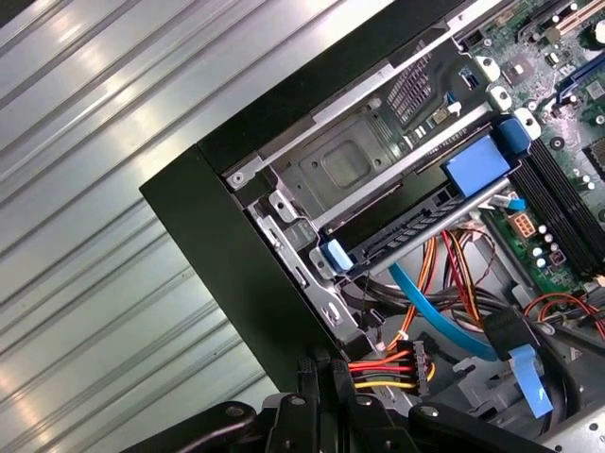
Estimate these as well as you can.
Camera-to-point column 276, row 151 range (mm)?
=> 181 millimeters
I want to know how far point column 536, row 261 is from the camera. [mm]
=> 322 millimeters
How much distance separates the camera from the drive cage at column 345, row 170 (mm)?
=> 343 millimeters
Is point column 266, row 26 less than 800 millimeters away from where the picture was taken? Answer yes or no.
=> yes
Estimate the distance between the camera and point column 22, row 53. [mm]
=> 353 millimeters
What is the depth value of point column 194, row 191 (mm)?
=> 177 millimeters
what's the real distance point column 194, row 191 to the drive cage at column 345, row 170
[mm]
=> 193 millimeters
How far away from the viewer does point column 180, row 360 sit (mm)?
=> 361 millimeters
